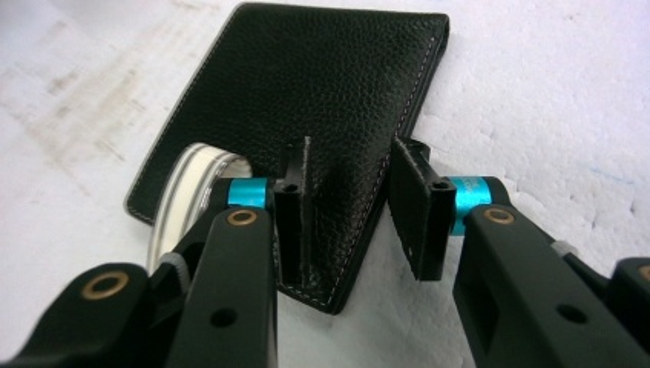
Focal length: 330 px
1. Order the surface at (575, 86) and the surface at (265, 31) by distance to the camera: which is closest?
[A] the surface at (265, 31)
[B] the surface at (575, 86)
[B] the surface at (575, 86)
2. Check whether the distance from the camera to the black wallet at pixel (305, 85) exceeds 0.07 m.
[A] Yes
[B] No
[A] Yes
3. how far away is the surface at (80, 29) from the camera in this shot
[A] 1.60 m
[B] 0.24 m
[C] 0.85 m
[D] 0.45 m
[B] 0.24 m
4. Depth reading at the surface at (425, 19)?
[A] 0.12 m
[B] 0.08 m
[A] 0.12 m
5. Is the surface at (437, 23) more remote from the camera than the surface at (31, 164)?
[A] No
[B] Yes
[A] No
